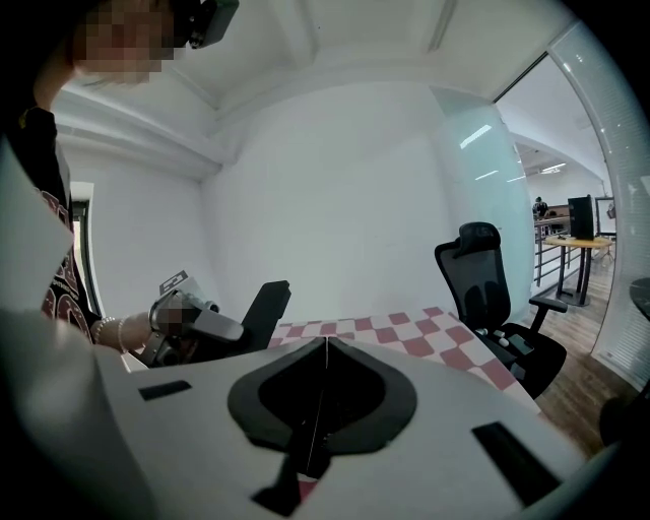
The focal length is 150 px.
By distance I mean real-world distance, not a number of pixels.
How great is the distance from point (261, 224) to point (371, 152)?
102.4 cm

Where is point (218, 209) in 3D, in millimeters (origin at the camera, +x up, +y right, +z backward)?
(481, -1012, -1256)

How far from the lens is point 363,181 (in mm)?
1023

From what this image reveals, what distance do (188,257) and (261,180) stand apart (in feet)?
3.074

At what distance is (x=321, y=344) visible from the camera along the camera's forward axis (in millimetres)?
102

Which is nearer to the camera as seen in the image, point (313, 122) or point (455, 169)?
point (455, 169)

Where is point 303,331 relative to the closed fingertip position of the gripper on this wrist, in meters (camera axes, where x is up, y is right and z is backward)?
(-0.237, -0.082, -0.481)

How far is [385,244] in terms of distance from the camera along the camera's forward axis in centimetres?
105.9

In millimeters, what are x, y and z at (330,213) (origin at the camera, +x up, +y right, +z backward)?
(338, 39, -1094)

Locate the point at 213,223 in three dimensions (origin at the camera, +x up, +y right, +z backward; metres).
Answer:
(0.352, -1.083, -1.285)

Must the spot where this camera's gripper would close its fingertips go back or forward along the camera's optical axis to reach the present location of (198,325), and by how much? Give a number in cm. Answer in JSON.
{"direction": "forward", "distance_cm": 2.6}

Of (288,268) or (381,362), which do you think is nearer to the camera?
(381,362)

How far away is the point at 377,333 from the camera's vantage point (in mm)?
479

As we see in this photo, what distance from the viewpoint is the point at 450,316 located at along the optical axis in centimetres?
44.5

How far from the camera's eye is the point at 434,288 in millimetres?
1036

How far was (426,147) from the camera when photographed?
0.894m

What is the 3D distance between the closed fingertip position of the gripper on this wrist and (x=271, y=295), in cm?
10.6

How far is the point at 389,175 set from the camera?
985 millimetres

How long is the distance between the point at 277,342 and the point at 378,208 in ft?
3.328

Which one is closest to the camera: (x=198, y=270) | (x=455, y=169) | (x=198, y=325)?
(x=198, y=325)

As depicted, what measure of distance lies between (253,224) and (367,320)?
113.2 centimetres

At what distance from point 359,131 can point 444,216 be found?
0.915 m

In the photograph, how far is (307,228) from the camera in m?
1.136

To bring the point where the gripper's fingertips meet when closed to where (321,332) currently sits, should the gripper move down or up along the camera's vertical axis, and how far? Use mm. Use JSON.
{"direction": "down", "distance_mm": 224}

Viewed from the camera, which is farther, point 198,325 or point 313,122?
point 313,122

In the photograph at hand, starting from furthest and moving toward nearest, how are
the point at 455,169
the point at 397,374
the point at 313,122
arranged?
the point at 313,122, the point at 455,169, the point at 397,374

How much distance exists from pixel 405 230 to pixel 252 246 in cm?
122.2
